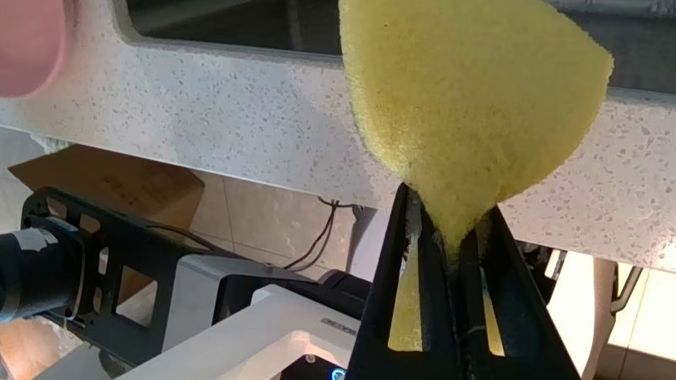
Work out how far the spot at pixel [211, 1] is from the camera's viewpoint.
20.5 in.
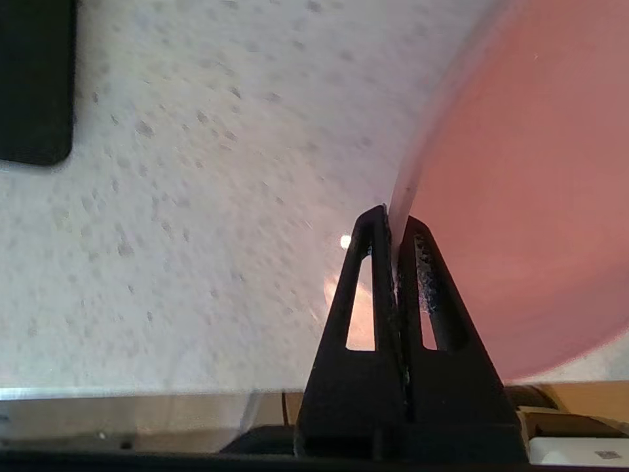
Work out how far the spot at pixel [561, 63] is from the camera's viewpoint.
5.5 in.
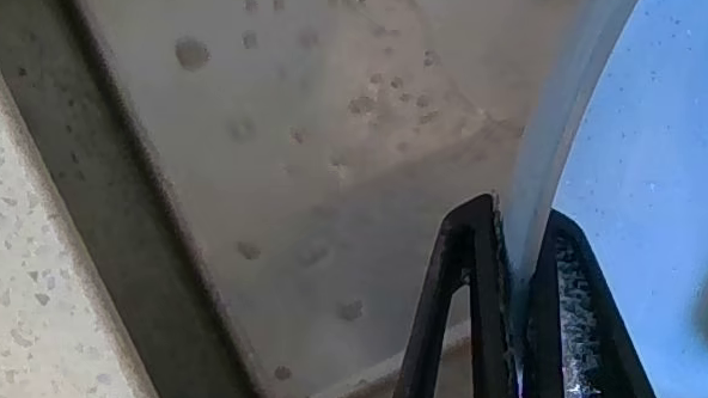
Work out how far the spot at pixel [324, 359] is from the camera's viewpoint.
19.1 in.
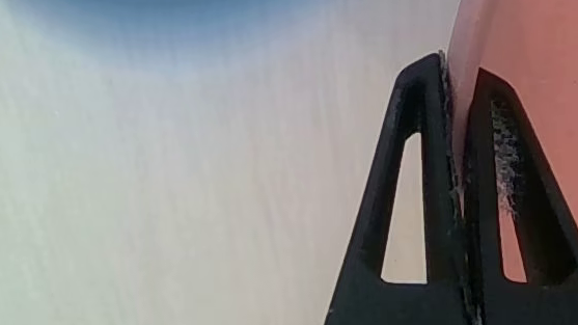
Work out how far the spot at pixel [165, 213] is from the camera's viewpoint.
12.2 in.
